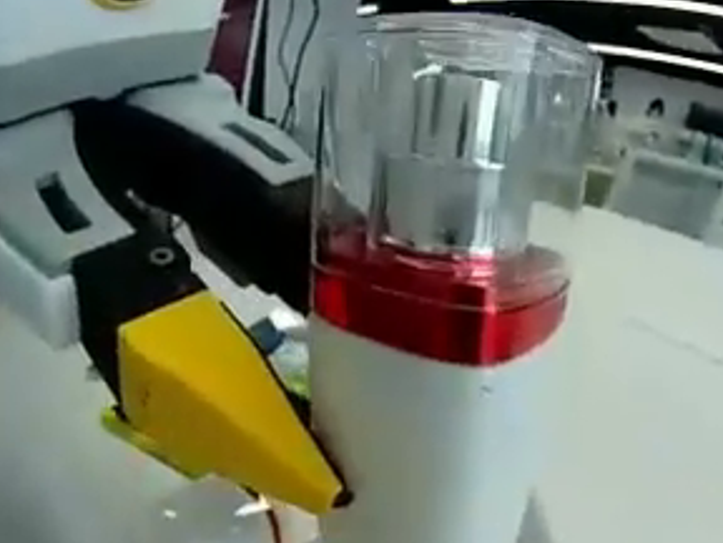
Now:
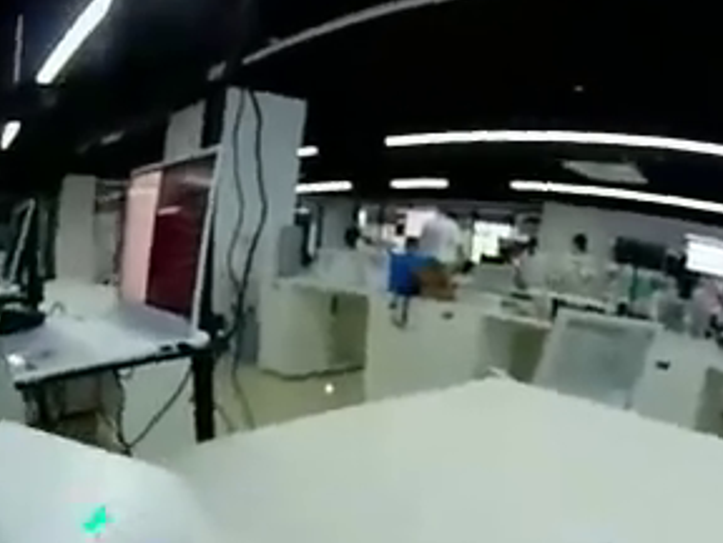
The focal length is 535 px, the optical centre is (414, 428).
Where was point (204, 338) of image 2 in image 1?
hidden
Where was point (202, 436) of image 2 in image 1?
hidden
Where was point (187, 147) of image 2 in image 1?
hidden
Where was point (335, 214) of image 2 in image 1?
hidden
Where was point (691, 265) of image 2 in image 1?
out of view
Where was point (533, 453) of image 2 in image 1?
[596, 251]
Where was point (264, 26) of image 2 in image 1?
out of view
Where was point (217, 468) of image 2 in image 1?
hidden
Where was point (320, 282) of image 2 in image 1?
hidden
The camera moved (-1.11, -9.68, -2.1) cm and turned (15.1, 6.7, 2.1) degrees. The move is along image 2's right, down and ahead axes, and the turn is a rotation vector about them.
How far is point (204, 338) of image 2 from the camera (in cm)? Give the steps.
Same point in image 1: hidden, so can't triangulate
Depth by eye ~ 64.6 cm
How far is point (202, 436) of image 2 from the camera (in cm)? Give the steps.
Same point in image 1: hidden, so can't triangulate
Depth by eye ~ 85.8 cm
